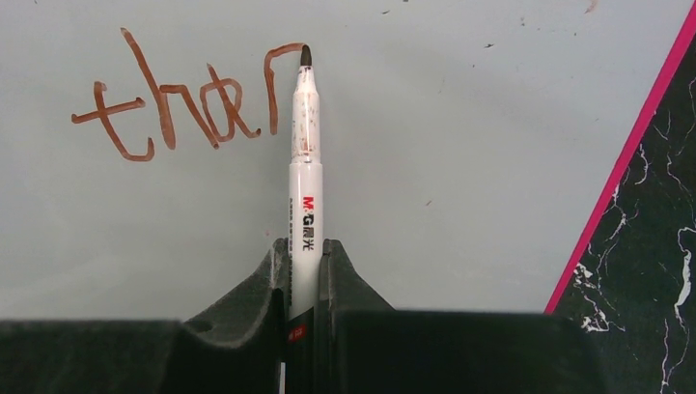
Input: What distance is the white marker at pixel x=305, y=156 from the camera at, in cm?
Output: 12.2 cm
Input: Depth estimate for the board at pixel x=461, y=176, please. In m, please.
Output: 0.190 m
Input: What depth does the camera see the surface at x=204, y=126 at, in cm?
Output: 14.9 cm
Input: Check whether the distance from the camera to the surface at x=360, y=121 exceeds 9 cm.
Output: yes
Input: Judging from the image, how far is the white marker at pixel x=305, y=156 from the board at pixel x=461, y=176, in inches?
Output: 3.7 in
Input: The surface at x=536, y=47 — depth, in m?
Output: 0.162 m
